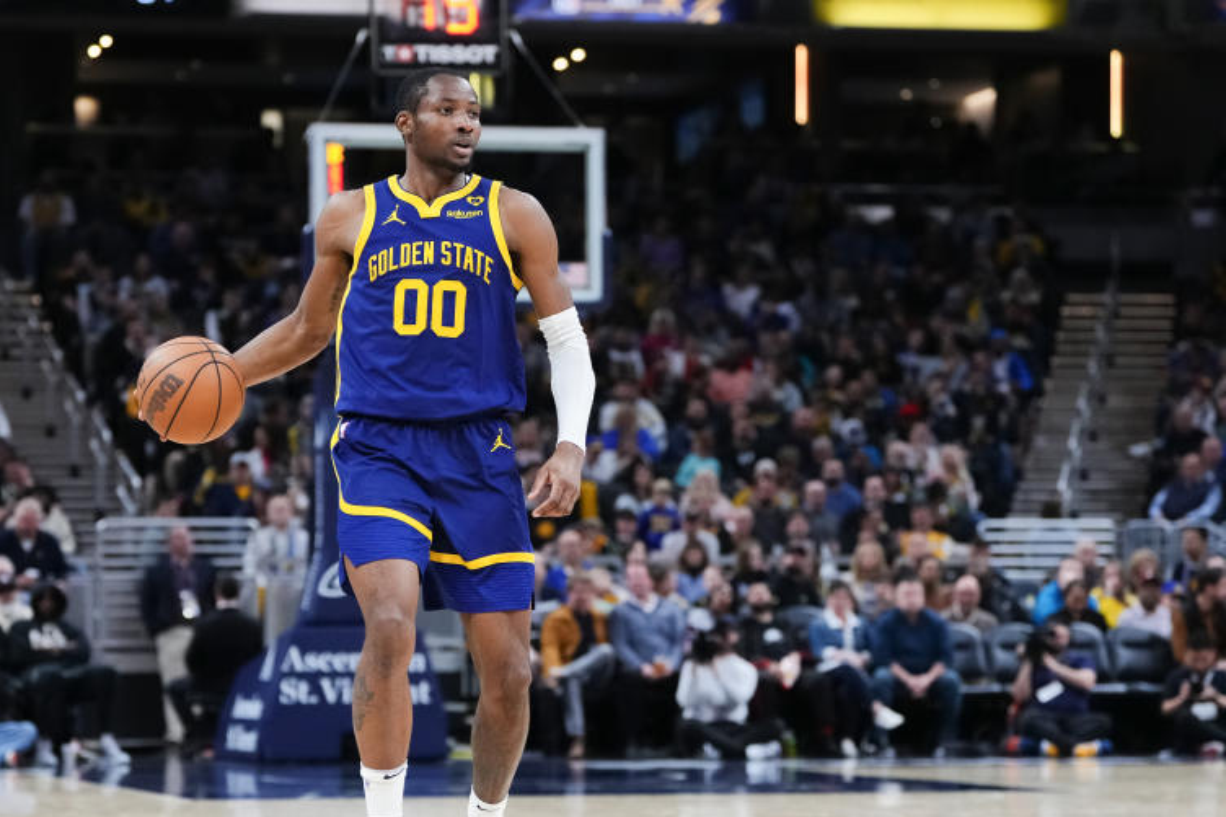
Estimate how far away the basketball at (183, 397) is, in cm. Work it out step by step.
Opposite edges: (134, 392), (245, 391)
Physical size ≈ 29.4 cm
Size in the image = √((245 - 134)² + (392 - 391)²) = 111 px
Focal length ≈ 2320 px
Distance from the camera = focal length · physical size / size in the image = 2320 · 29.4 / 111 = 614.5 cm
